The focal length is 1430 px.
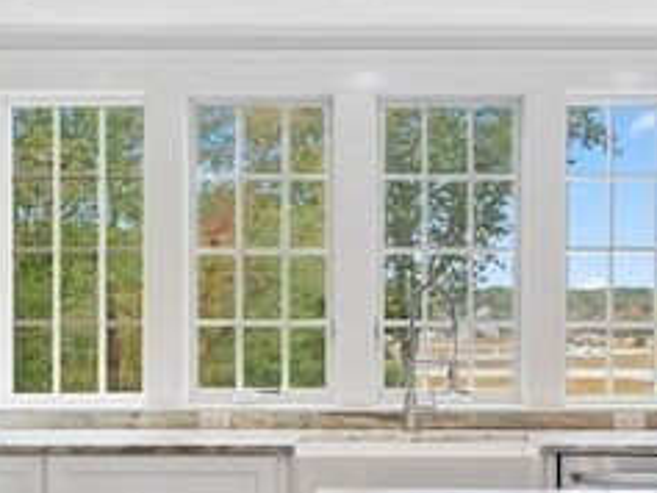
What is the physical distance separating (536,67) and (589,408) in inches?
53.0

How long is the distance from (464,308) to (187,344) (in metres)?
1.11

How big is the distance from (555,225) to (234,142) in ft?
4.31

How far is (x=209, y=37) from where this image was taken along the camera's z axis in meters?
5.55

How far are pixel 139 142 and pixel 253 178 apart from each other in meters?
0.47

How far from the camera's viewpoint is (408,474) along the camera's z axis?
4.84 m

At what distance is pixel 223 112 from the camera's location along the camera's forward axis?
5733 mm

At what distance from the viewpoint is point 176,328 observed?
219 inches

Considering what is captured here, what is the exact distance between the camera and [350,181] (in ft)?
18.3

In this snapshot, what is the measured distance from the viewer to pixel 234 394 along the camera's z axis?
18.6ft

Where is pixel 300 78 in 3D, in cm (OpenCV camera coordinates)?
(-11, -65, 561)

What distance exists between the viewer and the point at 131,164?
18.7 ft

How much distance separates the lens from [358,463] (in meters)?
4.86

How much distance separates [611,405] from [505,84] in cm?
133

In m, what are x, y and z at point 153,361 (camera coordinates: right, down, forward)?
(-0.68, 0.45, 5.56)

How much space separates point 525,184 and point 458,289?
1.62 ft

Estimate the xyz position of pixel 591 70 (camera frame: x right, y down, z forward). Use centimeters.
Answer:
(103, -68, 557)

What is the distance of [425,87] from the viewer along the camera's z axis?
5607 mm
